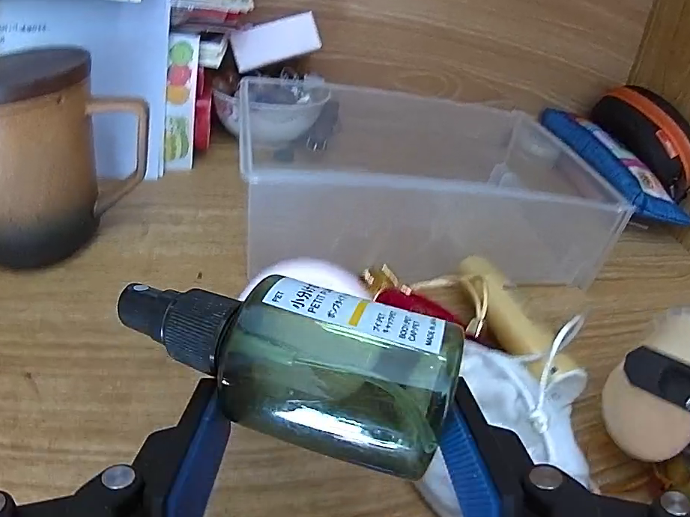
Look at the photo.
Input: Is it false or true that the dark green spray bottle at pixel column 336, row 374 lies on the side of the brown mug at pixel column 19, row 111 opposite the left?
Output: true
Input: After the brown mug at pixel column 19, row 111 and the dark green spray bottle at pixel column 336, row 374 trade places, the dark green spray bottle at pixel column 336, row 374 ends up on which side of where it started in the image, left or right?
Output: left
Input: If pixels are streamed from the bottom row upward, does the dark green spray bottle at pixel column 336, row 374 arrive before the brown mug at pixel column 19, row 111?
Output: yes
